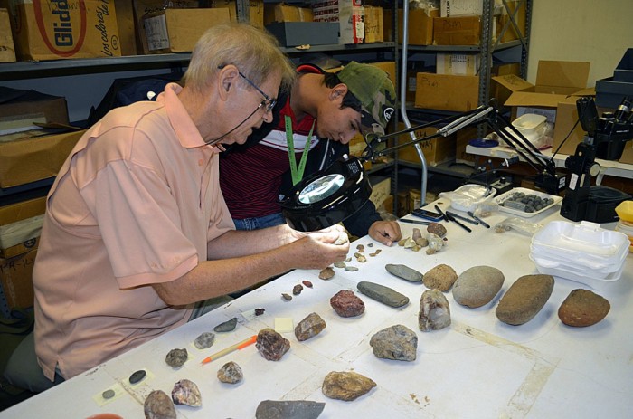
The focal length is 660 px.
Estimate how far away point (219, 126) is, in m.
1.50
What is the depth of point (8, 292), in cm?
206.3
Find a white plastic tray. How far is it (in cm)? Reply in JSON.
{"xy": [526, 192], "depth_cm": 217.1}
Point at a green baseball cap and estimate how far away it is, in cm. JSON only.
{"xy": [371, 94], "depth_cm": 181.6}
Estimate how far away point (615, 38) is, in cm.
283.6
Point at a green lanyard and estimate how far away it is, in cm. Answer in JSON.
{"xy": [291, 151], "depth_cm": 200.3}
